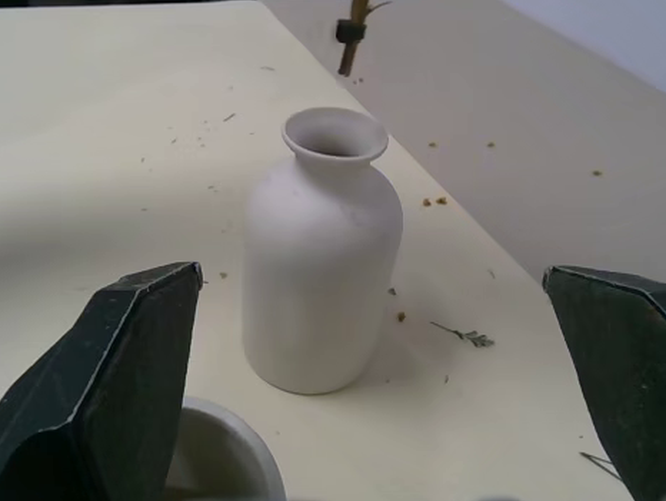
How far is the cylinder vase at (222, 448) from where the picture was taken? 15.2 cm.
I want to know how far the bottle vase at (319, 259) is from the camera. 24.5 cm.
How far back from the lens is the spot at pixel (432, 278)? 38.1 cm.
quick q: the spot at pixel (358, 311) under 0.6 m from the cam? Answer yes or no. Yes.
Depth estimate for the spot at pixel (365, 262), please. 25.0 cm.
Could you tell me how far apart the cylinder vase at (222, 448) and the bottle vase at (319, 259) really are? 10.8 cm.
